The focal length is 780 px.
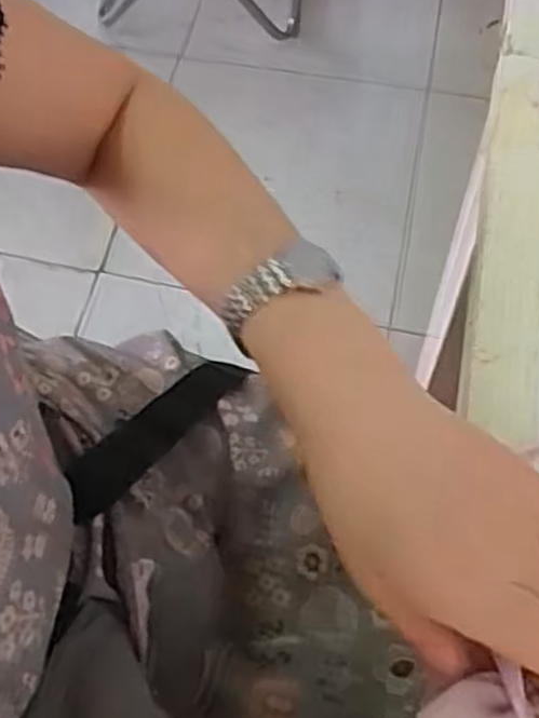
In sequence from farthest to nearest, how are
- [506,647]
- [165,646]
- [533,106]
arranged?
[165,646] > [533,106] > [506,647]

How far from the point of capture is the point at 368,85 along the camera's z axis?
131.5cm

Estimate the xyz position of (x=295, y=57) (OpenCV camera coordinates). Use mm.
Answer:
(48, -549, 1345)

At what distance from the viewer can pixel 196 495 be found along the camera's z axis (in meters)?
0.547

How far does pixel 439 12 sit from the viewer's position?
135.9 centimetres

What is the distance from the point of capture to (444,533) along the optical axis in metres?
0.295

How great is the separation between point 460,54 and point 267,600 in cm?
107.7

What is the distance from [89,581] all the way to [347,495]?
193 mm

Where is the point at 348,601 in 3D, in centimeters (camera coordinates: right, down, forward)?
(5.1, 15.0, 55.0)

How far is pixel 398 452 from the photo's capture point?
30.7 centimetres

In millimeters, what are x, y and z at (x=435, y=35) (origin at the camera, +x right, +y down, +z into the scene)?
(303, -586, 1332)

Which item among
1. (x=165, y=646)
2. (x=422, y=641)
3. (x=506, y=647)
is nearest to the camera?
(x=506, y=647)

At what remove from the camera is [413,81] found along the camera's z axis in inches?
50.60

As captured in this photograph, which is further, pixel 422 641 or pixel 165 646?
pixel 165 646

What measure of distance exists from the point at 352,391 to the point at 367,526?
4.9 cm

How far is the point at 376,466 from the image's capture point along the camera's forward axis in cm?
30.5

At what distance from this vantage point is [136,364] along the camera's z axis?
0.603m

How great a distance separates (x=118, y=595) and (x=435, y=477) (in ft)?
0.719

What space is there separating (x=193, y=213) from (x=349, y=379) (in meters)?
0.107

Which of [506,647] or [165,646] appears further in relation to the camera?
[165,646]

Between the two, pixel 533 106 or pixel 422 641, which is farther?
pixel 533 106

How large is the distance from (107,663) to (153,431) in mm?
131

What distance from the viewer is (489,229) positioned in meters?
0.403
